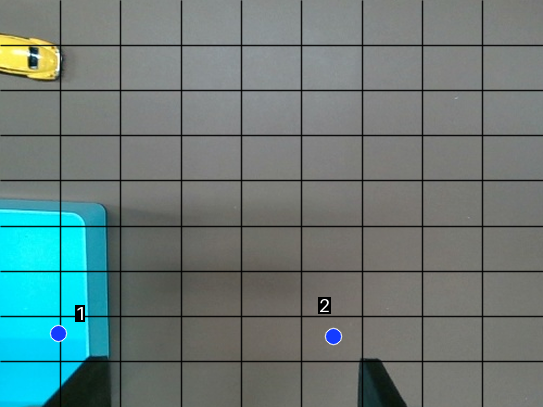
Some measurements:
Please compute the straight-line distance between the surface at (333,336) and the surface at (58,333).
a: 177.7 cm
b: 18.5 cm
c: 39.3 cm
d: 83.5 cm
c: 39.3 cm

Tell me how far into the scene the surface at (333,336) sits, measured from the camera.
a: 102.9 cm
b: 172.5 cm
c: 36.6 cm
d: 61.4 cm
d: 61.4 cm

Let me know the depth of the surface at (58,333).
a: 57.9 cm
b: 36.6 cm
a: 57.9 cm

